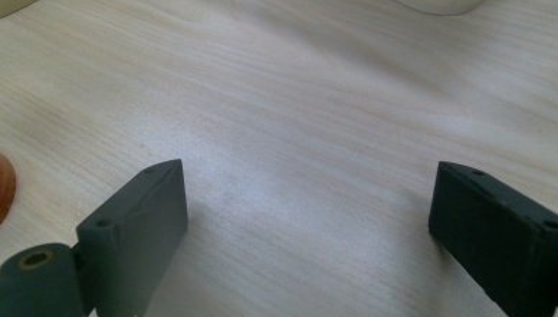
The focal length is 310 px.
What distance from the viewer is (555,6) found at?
0.515 feet

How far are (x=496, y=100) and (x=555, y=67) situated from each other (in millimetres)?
37

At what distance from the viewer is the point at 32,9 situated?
6.36 inches

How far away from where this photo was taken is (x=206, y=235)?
105mm

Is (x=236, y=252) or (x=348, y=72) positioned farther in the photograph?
(x=348, y=72)

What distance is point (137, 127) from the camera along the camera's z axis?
12.6cm

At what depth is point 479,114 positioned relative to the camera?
12.7 centimetres

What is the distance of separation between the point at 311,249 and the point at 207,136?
0.059 metres

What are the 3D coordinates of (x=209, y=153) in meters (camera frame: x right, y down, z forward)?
(-0.027, -0.002, 0.120)

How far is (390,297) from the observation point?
3.77 inches

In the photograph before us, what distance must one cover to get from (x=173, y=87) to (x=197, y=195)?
52mm

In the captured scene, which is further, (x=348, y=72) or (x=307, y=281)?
(x=348, y=72)

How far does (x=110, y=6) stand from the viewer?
0.161m

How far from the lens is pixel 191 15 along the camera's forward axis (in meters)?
0.157

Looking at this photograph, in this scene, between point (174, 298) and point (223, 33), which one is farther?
point (223, 33)

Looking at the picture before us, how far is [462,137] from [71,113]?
0.159 meters

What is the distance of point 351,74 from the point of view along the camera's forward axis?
13.7 cm

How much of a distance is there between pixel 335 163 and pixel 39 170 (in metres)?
0.112

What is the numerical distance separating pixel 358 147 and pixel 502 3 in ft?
0.391

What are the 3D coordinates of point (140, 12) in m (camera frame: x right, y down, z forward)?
(-0.070, -0.074, 0.158)

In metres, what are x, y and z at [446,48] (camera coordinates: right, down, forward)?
(0.078, -0.051, 0.144)
